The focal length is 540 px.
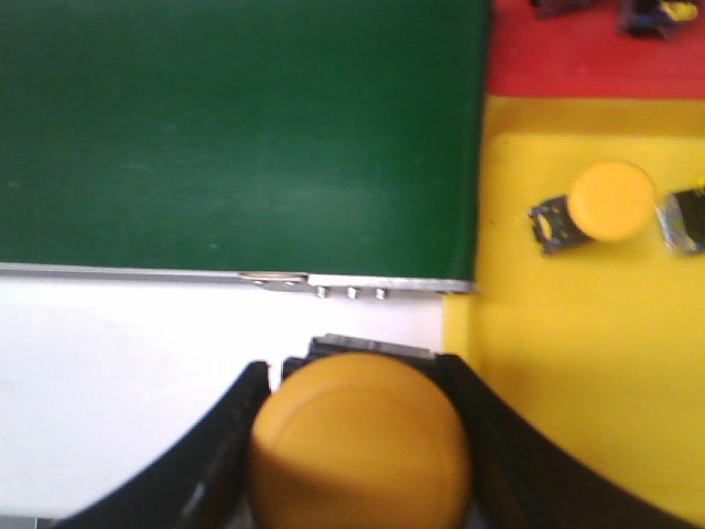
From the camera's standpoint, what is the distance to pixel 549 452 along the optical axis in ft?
0.250

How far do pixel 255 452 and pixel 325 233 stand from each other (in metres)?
0.174

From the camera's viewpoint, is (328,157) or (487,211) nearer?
(328,157)

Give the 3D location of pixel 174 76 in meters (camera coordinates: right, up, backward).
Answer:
(-0.086, 0.086, -0.269)

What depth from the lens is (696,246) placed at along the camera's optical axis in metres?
0.291

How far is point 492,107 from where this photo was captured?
303 millimetres

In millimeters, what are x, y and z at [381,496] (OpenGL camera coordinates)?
(5, -36, -80)

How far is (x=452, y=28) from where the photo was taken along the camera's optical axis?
26.5 centimetres

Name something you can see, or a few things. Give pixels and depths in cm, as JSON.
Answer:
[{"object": "red tray", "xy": [595, 61], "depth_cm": 32.8}, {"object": "yellow tray", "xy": [584, 365], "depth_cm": 30.6}]

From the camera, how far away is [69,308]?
0.331 meters

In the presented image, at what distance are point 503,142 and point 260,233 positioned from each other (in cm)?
16.1

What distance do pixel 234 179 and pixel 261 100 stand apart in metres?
0.041

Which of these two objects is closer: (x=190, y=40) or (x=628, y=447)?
(x=190, y=40)

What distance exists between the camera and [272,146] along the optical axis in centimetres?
26.2

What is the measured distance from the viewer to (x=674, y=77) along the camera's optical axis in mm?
295

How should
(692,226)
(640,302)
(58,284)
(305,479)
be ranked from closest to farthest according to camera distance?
(305,479) → (692,226) → (640,302) → (58,284)

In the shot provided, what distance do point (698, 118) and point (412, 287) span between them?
197 mm

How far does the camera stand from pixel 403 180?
256 millimetres
